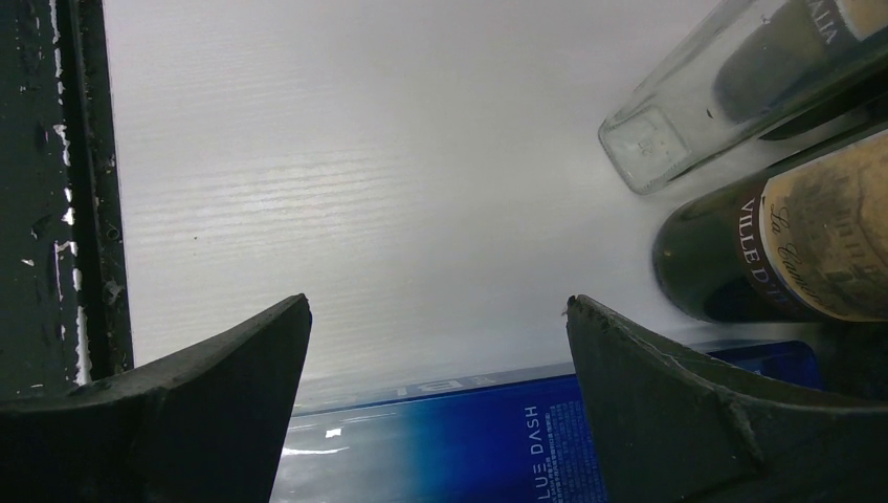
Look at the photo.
Q: Which half of the photo could be discarded by mistake without losing the wine bottle @ column 772, row 248, right or left?
Options: right | left
A: left
Q: In the camera's view, which way, left or right, should the tan label @ column 824, row 199 be pushed to move it away from the gripper?
Options: left | right
A: right
Q: If this photo were cut into a left photo and a right photo, which one, left or right, would the wine bottle @ column 772, row 248 mostly be missing from?
Options: left | right
A: left
Q: If this photo were printed across a two-page spread, which page would the tan label @ column 824, row 199 be on, right or left?
Options: right | left
A: right
